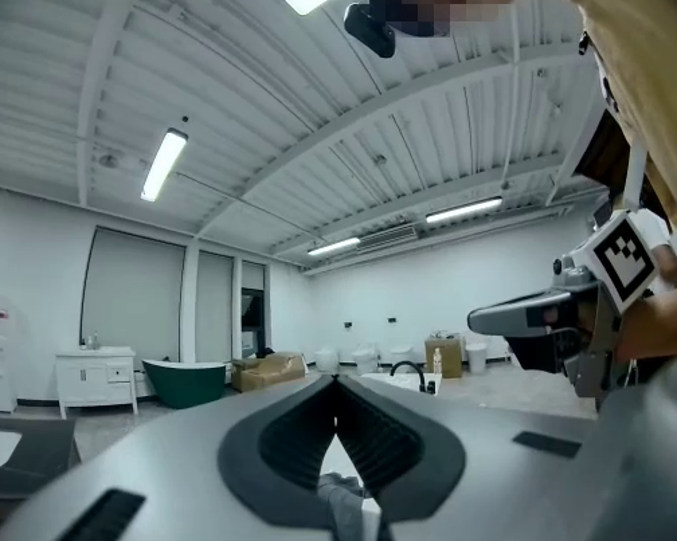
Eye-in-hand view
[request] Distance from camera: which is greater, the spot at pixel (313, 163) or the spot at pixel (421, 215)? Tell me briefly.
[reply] The spot at pixel (421, 215), I'd say.
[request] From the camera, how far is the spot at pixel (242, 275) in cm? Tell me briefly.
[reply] Depth: 409 cm.
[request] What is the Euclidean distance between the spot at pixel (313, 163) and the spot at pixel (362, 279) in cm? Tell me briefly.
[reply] My estimate is 318 cm.
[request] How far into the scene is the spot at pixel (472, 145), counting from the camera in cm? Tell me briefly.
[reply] 198 cm from the camera.
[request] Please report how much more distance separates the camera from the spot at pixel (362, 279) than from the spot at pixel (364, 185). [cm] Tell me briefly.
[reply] 221 cm behind.
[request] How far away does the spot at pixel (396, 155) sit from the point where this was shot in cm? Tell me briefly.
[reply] Somewhere near 219 cm.
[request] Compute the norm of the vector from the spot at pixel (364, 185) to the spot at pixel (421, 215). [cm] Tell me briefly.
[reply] Straight line: 150 cm.
